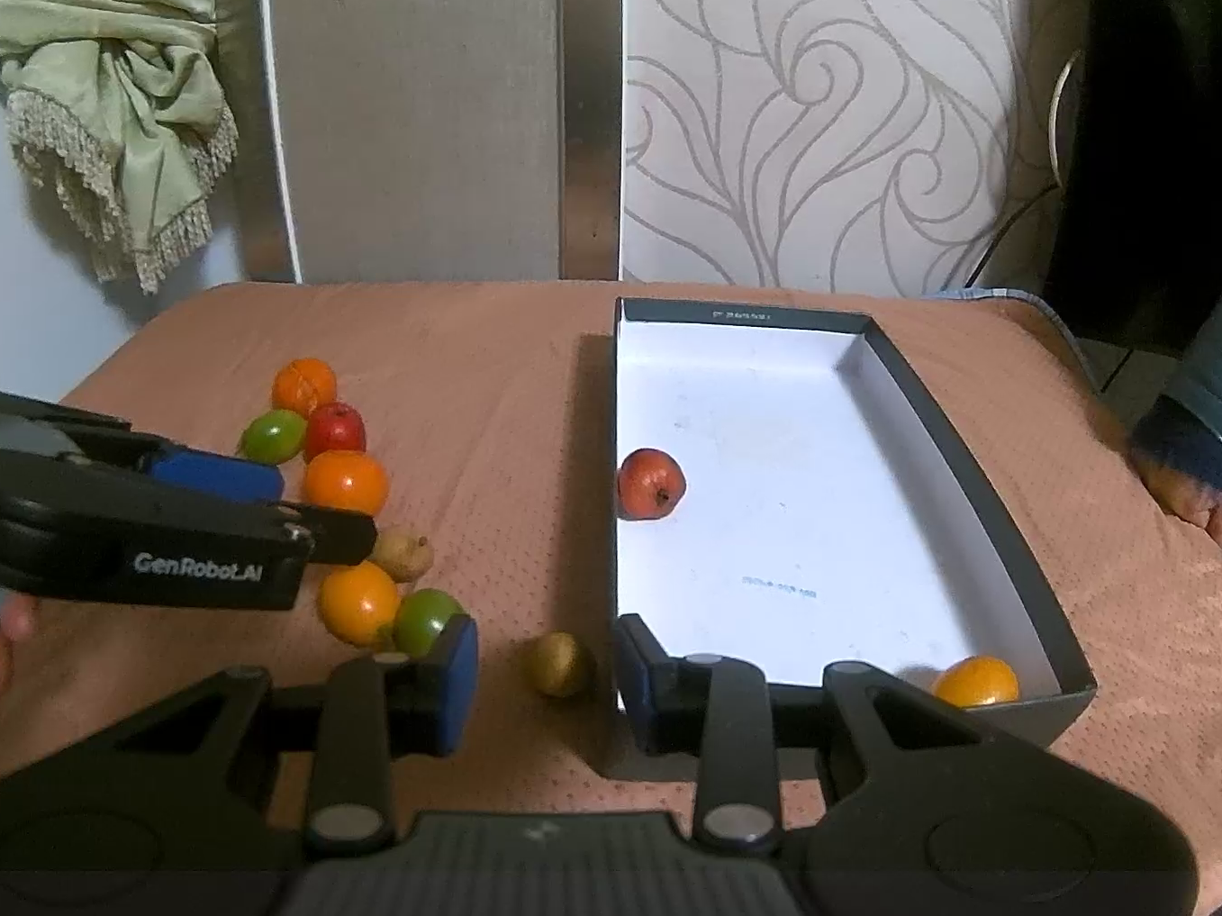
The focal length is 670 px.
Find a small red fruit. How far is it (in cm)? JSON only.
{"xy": [652, 483], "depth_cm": 28.7}
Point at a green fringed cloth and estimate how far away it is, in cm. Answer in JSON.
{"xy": [112, 94], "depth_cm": 43.1}
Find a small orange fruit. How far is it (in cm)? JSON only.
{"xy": [976, 681], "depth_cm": 18.9}
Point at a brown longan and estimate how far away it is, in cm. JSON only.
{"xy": [562, 666], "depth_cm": 21.9}
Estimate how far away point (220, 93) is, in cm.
50.3
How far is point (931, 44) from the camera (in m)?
0.49
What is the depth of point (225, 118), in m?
0.52
